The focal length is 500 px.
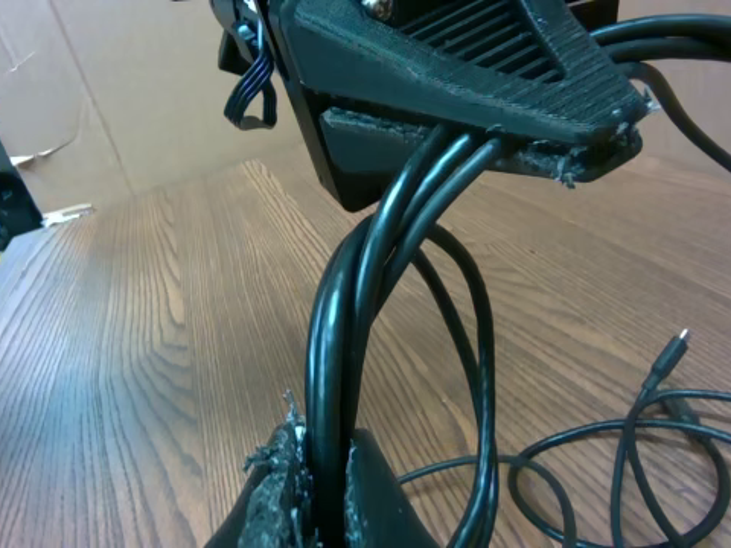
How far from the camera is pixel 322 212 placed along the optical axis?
61.8cm

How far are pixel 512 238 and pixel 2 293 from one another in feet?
2.043

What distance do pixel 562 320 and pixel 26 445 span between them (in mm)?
415

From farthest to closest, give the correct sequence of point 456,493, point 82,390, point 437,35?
point 82,390 > point 456,493 > point 437,35

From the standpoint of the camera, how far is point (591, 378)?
1.051 feet

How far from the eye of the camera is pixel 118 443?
346mm

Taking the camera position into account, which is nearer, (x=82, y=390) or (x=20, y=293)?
(x=82, y=390)

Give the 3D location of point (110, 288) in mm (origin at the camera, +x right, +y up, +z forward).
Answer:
(-295, -17, 555)

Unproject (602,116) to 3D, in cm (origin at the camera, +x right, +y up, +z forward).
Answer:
(4.3, 2.9, 9.2)

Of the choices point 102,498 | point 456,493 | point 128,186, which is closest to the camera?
point 456,493

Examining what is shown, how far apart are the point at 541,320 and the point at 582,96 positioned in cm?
30.1

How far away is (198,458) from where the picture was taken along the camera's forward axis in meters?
0.321

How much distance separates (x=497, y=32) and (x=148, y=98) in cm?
80.3

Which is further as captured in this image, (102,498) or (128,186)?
(128,186)

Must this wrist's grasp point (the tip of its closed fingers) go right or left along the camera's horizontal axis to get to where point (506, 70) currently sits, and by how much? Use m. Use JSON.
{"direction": "right", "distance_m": 0.036}

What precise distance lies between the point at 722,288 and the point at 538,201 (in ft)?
0.657

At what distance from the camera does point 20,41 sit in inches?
26.86

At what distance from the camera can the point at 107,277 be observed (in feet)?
1.903

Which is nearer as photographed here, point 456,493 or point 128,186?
point 456,493

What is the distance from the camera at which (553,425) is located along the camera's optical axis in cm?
29.5

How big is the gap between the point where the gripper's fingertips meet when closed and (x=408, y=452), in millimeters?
217

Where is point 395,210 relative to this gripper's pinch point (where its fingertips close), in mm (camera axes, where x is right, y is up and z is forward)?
(11, 47, 5)

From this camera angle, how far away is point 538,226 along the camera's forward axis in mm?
492

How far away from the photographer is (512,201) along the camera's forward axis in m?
0.544

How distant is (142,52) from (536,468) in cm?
79.3

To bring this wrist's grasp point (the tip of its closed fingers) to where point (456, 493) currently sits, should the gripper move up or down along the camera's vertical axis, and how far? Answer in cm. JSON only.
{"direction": "down", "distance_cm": 8.5}

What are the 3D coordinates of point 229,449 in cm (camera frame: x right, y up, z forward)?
(-9.1, -11.7, 32.4)
